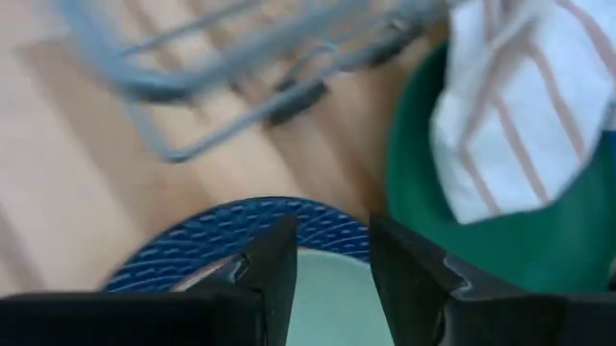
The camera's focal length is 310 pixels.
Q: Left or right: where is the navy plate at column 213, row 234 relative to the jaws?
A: Left
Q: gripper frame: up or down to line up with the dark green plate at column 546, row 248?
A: Down
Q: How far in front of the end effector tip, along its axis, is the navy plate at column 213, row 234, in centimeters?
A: 5.2 centimeters
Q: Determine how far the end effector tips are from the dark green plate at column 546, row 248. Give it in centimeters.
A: 27.3 centimeters
